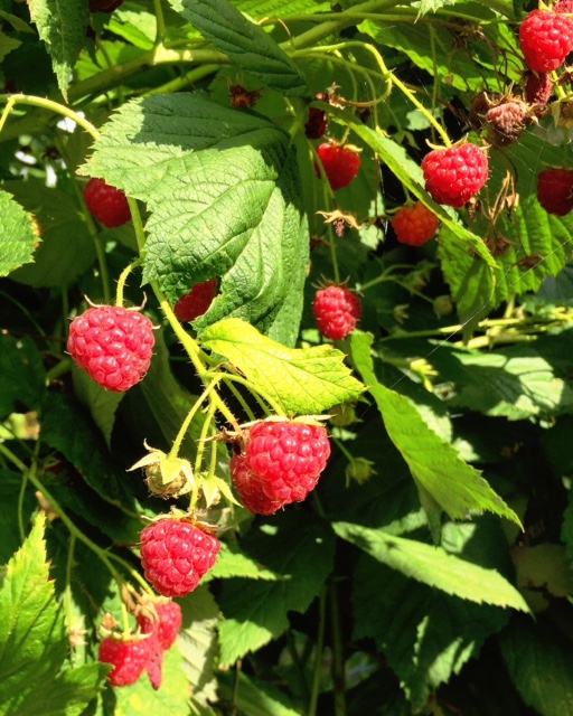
Range to the raspberry located at (279, 464) in inches? Digits only.
11.7
Teleop here, how wide is the raspberry located at (279, 464) so I can set the jaws in inches? Digits only.
0.9
